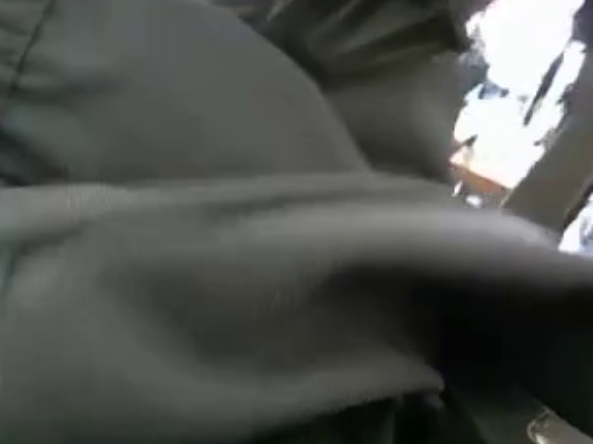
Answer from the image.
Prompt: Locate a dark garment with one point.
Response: (365, 386)

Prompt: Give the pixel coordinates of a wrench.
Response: Not in view.

